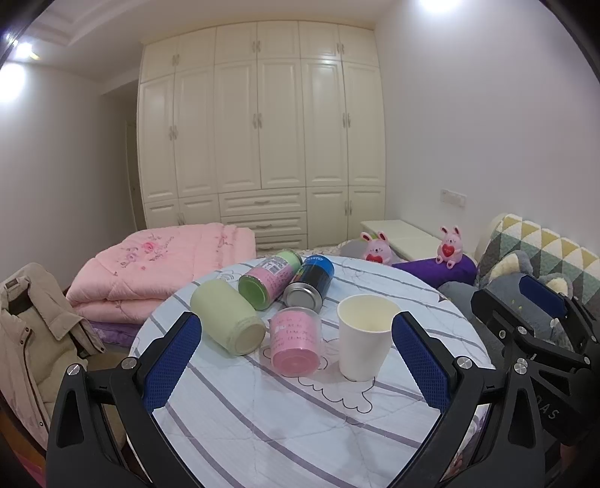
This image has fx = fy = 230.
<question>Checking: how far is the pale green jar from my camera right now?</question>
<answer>26.6 centimetres</answer>
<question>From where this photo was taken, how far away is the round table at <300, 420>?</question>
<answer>18.4 centimetres</answer>
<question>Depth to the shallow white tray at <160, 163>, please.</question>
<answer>This image doesn't seem to have a shallow white tray in it.</answer>
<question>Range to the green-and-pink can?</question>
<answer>37.0 centimetres</answer>
